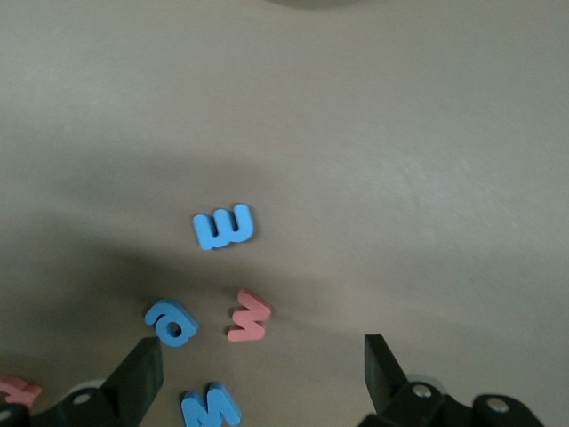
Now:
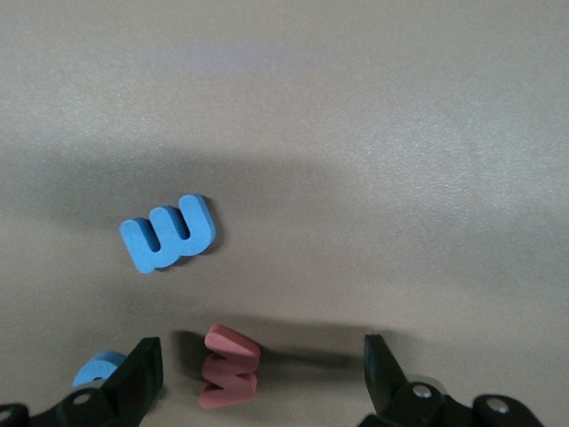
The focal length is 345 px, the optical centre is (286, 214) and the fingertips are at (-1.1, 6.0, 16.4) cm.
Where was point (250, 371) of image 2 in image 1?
[264, 319]
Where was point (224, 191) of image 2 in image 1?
[262, 204]
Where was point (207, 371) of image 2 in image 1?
[235, 316]
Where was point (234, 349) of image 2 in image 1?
[256, 304]
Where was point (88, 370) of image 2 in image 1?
[156, 309]
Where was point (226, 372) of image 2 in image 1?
[248, 318]
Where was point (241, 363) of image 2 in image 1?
[259, 314]
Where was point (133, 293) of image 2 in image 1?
[193, 261]
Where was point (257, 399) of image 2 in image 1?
[268, 338]
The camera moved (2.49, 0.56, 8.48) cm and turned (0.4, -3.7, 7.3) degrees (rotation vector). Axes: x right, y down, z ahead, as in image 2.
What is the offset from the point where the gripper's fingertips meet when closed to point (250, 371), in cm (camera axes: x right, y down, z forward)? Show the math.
In image 1: (264, 319)
Lens distortion: small
With the camera's turn undone = (264, 319) rotated by (-0.4, 3.7, -7.3) degrees = (300, 322)
Disparity in x = 300 - 250 = 50 px
Pixels from centre = 300 - 286 = 14 px
Depth = (focal length * move right - pixels from centre * move ahead) / disparity = (345 * 2.49 - 14 * 8.48) / 50 = (859.05 - 118.72) / 50 = 740.33 / 50 = 14.8 cm
Right of the camera = (x - centre x) * depth / focal length = (250 - 286) * 14.8 / 345 = -1.5 cm
Down from the camera = (y - centre y) * depth / focal length = (371 - 214) * 14.8 / 345 = 6.7 cm
Offset = (right, down, depth) - fingertips = (-1.5, 6.7, 14.8) - (-1.1, 6.0, 16.4) = (-0.4, 0.7, -1.6) cm
Between the fingers? yes
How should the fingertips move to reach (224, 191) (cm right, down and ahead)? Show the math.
In image 1: (262, 204)
Lens distortion: small
With the camera's turn undone = (262, 204) rotated by (-0.4, 3.7, -7.3) degrees = (283, 208)
Disparity in x = 283 - 224 = 59 px
Pixels from centre = 283 - 286 = -3 px
Depth = (focal length * move right - pixels from centre * move ahead) / disparity = (345 * 2.49 - (-3) * 8.48) / 59 = (859.05 - (-25.44)) / 59 = 884.49 / 59 = 15.0 cm
Right of the camera = (x - centre x) * depth / focal length = (224 - 286) * 15.0 / 345 = -2.7 cm
Down from the camera = (y - centre y) * depth / focal length = (191 - 214) * 15.0 / 345 = -1.0 cm
Offset = (right, down, depth) - fingertips = (-2.7, -1.0, 15.0) - (-1.1, 6.0, 16.4) = (-1.6, -7.0, -1.4) cm
Between the fingers? no
